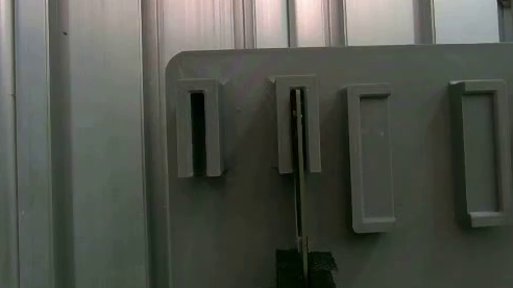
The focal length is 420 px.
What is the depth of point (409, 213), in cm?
17.2
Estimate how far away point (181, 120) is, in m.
0.151
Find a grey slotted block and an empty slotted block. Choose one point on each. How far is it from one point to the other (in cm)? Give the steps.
Grey slotted block: pixel (277, 129), depth ≈ 15.6 cm
Empty slotted block: pixel (199, 128), depth ≈ 15.2 cm
Difference across the image ≈ 2.9 cm
Depth difference = 15.6 - 15.2 = 0.4 cm
Straight-line distance = √(difference across the image² + depth difference²) = √(2.9² + 0.4²) = 2.9 cm
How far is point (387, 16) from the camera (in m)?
0.183
